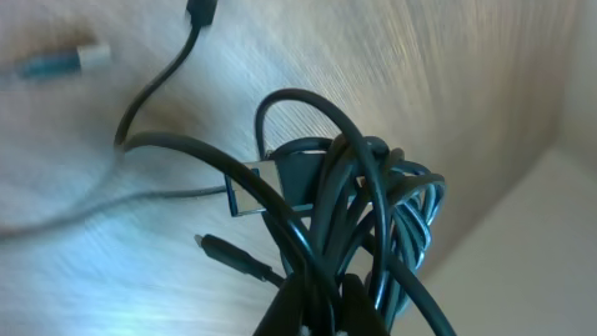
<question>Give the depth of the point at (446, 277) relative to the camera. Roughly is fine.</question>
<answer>83 centimetres.</answer>
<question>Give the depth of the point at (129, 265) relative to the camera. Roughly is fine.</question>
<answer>28 centimetres.</answer>
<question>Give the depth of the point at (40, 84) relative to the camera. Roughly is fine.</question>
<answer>18 centimetres.</answer>
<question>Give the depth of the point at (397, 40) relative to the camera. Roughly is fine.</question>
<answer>30 centimetres.</answer>
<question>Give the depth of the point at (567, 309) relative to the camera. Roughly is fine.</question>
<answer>72 centimetres.</answer>
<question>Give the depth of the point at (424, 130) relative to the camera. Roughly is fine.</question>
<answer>41 centimetres.</answer>
